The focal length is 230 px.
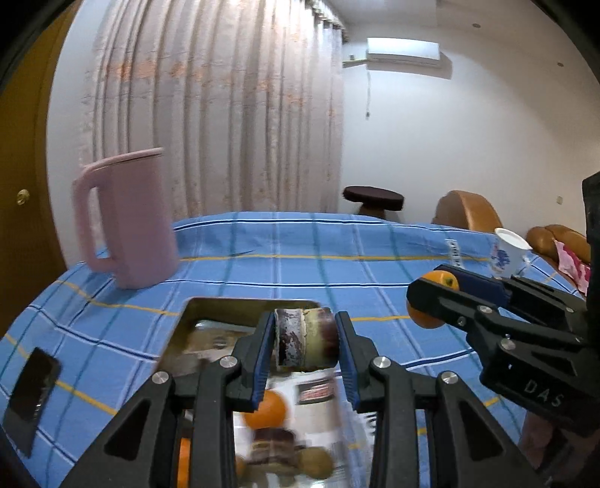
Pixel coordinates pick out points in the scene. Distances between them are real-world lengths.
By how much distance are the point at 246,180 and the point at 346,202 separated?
1.55 m

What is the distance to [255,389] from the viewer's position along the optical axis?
7.0 cm

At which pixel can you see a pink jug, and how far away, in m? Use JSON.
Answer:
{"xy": [124, 221], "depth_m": 0.264}

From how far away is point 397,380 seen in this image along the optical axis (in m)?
0.07

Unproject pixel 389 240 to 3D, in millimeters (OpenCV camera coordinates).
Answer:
(174, -35, 435)

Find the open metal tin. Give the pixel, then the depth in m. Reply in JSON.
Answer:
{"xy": [188, 312], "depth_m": 0.224}

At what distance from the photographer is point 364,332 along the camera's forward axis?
25.9 centimetres

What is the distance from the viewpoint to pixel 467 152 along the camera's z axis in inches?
72.29

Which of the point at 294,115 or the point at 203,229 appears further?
the point at 294,115

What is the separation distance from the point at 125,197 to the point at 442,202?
217.4 cm

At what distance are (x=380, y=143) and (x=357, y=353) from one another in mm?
2718

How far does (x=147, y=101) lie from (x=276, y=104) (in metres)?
0.93

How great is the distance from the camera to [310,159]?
2.02 m

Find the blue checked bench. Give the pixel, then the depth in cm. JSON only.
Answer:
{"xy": [300, 262], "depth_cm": 40.0}

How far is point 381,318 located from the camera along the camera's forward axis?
0.28 meters

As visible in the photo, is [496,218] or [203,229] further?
[496,218]

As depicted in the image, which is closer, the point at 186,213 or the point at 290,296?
the point at 290,296

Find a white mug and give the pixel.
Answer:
(508, 251)

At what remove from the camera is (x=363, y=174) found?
250.8 cm

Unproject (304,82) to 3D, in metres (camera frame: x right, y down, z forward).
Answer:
(0.024, -1.478, 1.519)

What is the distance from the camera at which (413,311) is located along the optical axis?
13.1 cm
